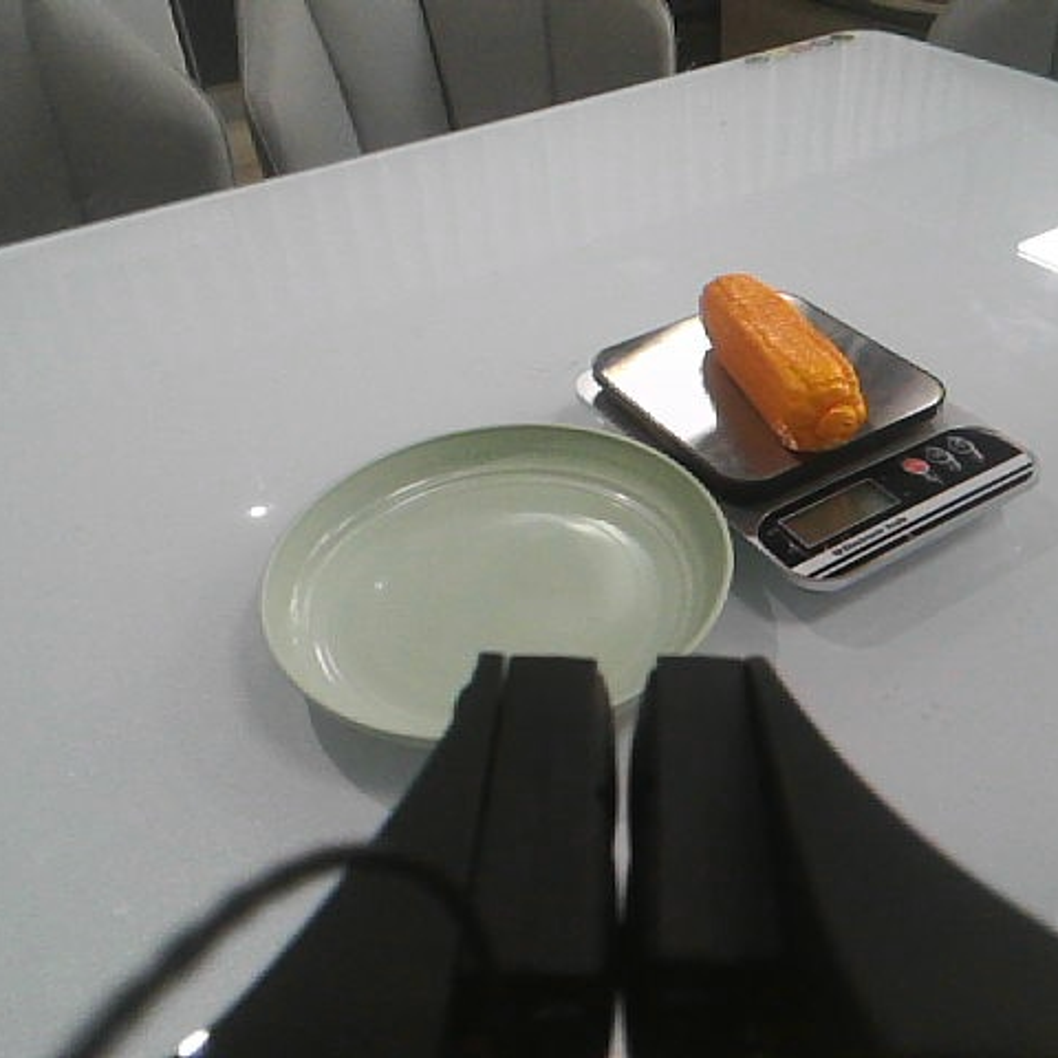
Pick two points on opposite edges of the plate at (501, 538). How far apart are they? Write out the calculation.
True span ≈ 19.3 cm
Edge pixels: (264, 620), (725, 533)
Span in pixels = √((725 − 264)² + (620 − 533)²) = 469 px
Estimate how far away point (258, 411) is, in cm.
61.2
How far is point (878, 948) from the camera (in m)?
0.067
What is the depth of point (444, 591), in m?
0.473
